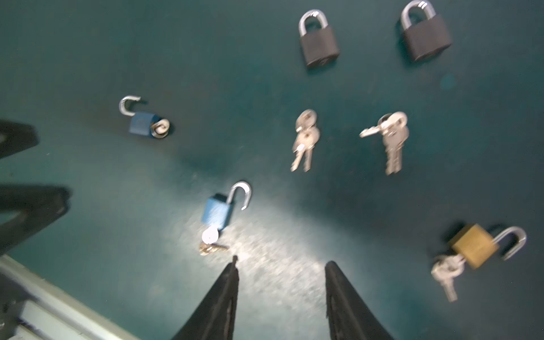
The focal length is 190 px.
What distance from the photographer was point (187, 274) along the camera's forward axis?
20.0 cm

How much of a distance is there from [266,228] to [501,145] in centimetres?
22.1

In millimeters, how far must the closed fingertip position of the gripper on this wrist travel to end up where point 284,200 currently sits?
97

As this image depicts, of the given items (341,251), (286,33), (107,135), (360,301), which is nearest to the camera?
(360,301)

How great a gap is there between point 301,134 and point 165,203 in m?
0.162

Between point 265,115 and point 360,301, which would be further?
point 265,115

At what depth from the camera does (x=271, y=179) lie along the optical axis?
19.4 centimetres

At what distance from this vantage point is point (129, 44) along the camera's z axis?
0.229m

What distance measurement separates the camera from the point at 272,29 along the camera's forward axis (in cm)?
20.4

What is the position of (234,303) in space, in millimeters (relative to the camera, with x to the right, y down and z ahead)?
(-22, 59, 87)

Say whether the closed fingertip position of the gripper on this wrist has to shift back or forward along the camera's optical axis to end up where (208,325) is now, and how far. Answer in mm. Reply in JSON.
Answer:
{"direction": "back", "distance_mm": 35}

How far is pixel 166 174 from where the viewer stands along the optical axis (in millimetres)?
211

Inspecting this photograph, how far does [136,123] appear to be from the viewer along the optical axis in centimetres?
20.7

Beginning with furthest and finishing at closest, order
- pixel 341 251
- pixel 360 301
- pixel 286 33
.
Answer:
pixel 286 33 → pixel 341 251 → pixel 360 301

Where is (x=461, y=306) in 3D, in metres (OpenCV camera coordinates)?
(0.151, 0.113, 0.162)

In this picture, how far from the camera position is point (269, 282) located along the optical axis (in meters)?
0.187

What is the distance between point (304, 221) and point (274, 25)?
7.64 inches

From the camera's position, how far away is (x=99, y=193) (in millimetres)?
222

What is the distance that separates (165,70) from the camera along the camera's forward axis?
21.9 centimetres

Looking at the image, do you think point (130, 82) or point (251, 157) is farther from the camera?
point (130, 82)

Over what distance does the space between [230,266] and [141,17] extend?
29.1 centimetres

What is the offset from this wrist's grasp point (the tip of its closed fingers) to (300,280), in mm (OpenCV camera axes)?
(18, 54, 89)

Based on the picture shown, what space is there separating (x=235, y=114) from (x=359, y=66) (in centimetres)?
13.2

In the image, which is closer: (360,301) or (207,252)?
(360,301)

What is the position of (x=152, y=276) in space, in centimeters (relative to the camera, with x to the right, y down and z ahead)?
(-14.1, 11.3, 20.5)

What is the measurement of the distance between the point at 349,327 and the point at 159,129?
23.2 cm

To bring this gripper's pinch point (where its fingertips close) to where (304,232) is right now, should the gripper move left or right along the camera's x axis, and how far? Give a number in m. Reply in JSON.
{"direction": "right", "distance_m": 0.022}
